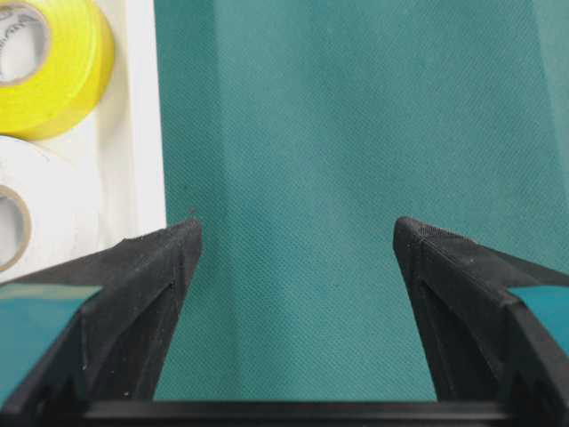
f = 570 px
What's the camera's distance to the spot at column 342, row 171? Tell me briefly.
Somewhere near 0.232 meters.
If I'm looking through this camera, how far away is the spot at column 356, row 197? Tell me briefly.
That's 0.230 meters.
Which is nearer to us in this shot, the spot at column 450, row 264 or the spot at column 230, row 22? Tell me briefly.
That's the spot at column 450, row 264.
How far back from the lens is the spot at column 188, row 374? Tell me briefly.
It's 0.231 meters away.
Depth order question: does the spot at column 129, row 321 come after the spot at column 532, row 114 going away from the camera?
No
